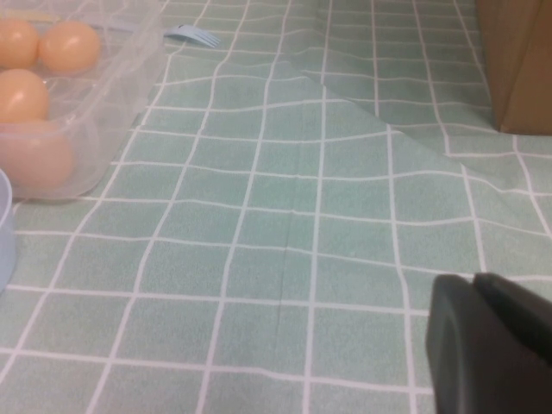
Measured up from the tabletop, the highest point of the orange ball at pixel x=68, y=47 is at 4 cm.
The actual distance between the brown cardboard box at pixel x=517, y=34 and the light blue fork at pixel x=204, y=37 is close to 29 cm.
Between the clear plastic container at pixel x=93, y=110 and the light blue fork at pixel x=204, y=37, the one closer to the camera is the clear plastic container.
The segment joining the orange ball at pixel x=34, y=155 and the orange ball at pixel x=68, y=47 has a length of 17 cm.
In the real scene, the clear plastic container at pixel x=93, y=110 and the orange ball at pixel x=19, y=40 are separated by 18 cm, point to point.
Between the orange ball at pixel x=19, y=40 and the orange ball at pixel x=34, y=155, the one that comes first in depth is the orange ball at pixel x=34, y=155.
